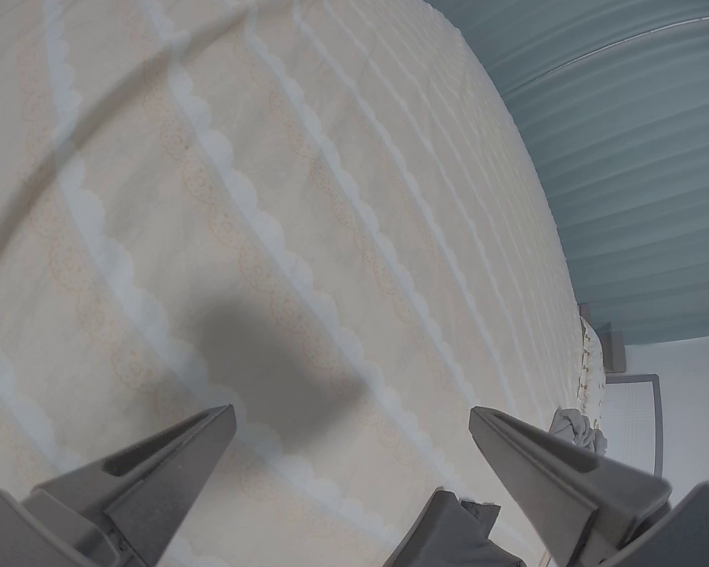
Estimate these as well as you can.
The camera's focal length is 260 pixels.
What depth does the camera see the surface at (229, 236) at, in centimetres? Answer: ~12.4 centimetres
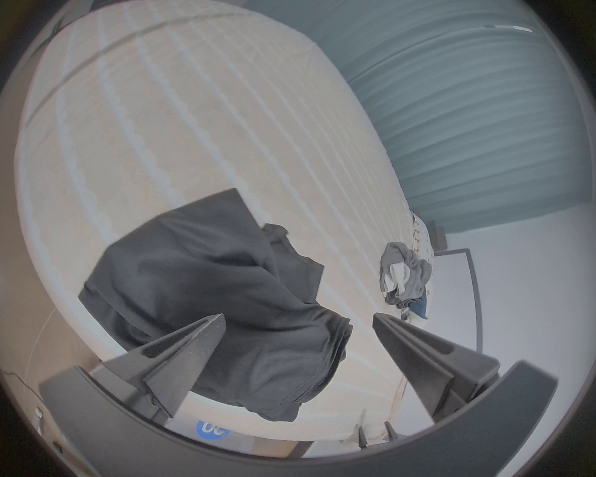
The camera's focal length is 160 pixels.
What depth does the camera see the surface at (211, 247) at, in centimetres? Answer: ~15.2 centimetres
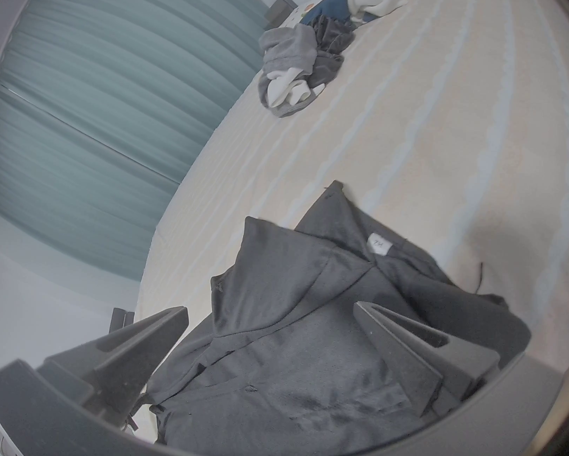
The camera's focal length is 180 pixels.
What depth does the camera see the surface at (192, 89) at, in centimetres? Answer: ~105.3 centimetres
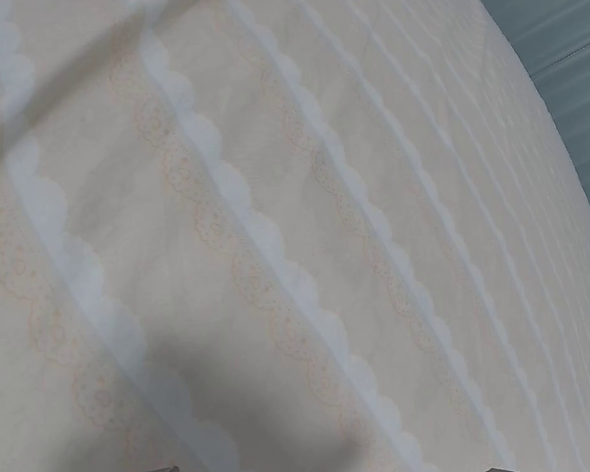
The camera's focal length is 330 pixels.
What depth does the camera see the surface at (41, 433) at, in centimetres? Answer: ~8.1 centimetres
